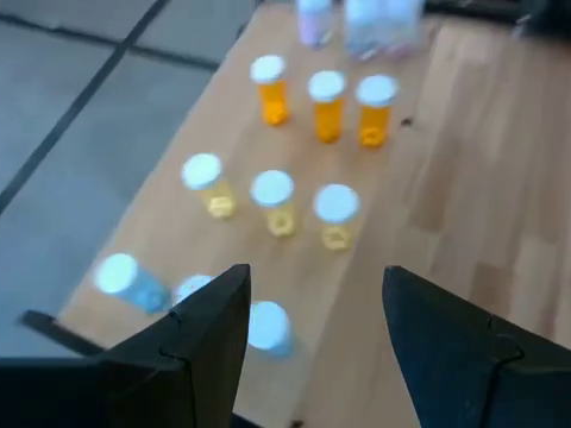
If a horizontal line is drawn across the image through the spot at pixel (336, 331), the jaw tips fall above it.
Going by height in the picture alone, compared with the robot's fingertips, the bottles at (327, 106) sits higher.
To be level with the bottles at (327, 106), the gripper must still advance 21.6 centimeters.
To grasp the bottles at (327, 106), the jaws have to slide right.
